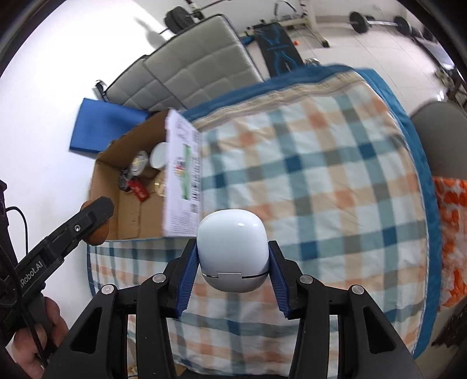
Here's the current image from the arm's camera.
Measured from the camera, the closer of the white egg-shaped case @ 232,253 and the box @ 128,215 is the white egg-shaped case.
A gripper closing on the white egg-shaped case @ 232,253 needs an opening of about 1.7 inches.
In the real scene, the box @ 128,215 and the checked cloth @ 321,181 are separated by 19.2 inches, point to point.
